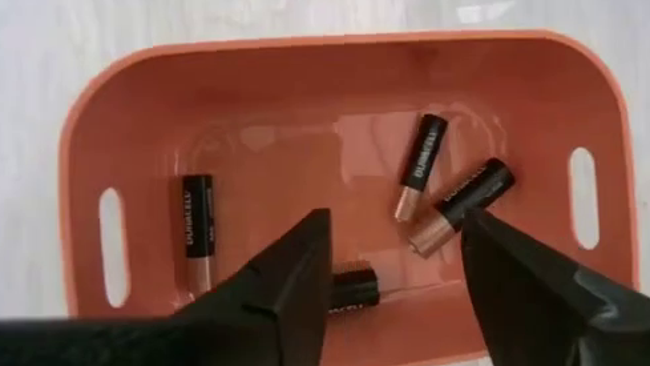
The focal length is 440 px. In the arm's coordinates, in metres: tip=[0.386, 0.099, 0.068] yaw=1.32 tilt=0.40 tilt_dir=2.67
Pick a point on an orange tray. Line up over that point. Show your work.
Orange tray: at (87, 132)
Spot straight below the gripper: (377, 213)
Error right in the image ≈ -0.079 m
Error up in the image ≈ 0.025 m
Image right, in the arm's axes = (cos(yaw), sin(yaw)) = (cos(1.32), sin(1.32)) = (0.248, 0.969)
Image up, in the arm's axes = (-sin(yaw), cos(yaw)) = (-0.969, 0.248)
Move = error right * image right + error up * image up = -0.079 * (0.248, 0.969) + 0.025 * (-0.969, 0.248) = (-0.044, -0.070) m
New position = tip + move = (0.386, 0.099) + (-0.044, -0.070) = (0.342, 0.029) m
Length of the move = sqrt((-0.044)^2 + (-0.070)^2) = 0.083 m
Lined up before moving (within 0.02 m)? 0.083 >= 0.02, so no
